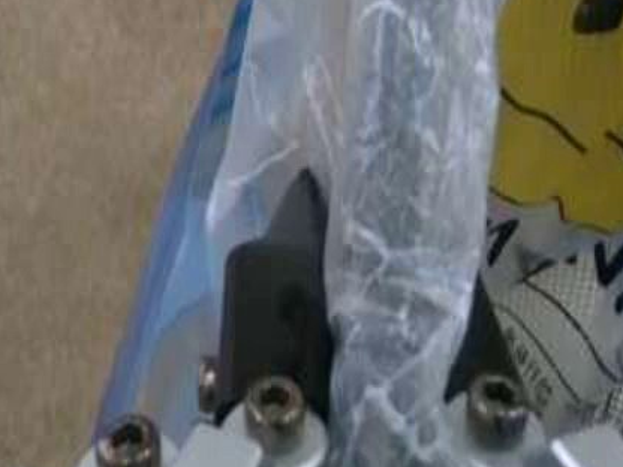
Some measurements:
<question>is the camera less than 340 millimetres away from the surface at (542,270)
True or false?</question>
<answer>True</answer>
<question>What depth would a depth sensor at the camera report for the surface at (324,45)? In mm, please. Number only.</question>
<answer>128</answer>
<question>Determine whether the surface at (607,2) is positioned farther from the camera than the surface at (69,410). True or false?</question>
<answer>False</answer>
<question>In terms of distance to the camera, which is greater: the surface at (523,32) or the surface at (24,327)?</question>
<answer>surface at (24,327)</answer>
